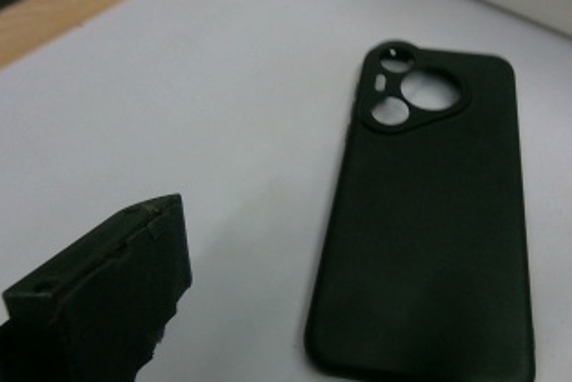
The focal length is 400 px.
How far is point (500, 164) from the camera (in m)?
0.168
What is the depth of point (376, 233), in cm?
15.3
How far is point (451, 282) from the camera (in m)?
0.143
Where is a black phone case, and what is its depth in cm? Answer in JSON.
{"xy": [420, 315], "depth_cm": 13.7}
